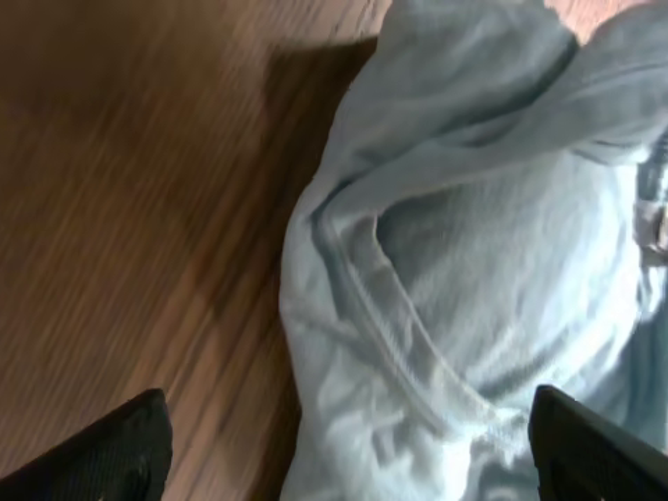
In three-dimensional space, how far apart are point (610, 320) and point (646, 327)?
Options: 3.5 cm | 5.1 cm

3.5 cm

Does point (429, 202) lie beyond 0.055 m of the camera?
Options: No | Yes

Yes

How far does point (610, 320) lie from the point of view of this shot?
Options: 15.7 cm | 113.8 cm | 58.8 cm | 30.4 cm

15.7 cm

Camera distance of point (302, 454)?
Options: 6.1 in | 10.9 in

6.1 in

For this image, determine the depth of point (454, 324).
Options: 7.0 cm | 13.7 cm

13.7 cm

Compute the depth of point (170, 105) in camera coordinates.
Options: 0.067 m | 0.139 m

0.139 m

